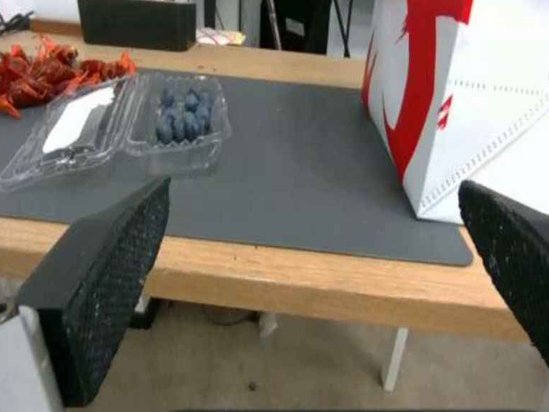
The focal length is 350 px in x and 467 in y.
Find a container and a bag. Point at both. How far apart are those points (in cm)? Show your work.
Container: at (107, 119), depth ≈ 39.3 cm
Bag: at (495, 74), depth ≈ 27.0 cm
Offset in the image plane ≈ 36.6 cm
Depth offset = 39.3 − 27.0 = 12.3 cm
Straight-line distance = √(offset in the image plane² + depth offset²) = √(36.6² + 12.3²) = 38.6 cm
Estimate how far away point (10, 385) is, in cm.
6.0
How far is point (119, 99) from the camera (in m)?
0.419
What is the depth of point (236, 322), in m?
1.284
